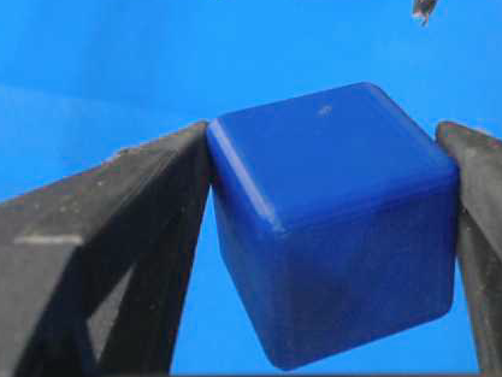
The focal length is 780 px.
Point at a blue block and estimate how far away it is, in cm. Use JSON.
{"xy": [336, 195], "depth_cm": 12.6}
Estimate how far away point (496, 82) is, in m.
0.48
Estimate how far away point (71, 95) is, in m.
0.43
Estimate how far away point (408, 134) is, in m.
0.14
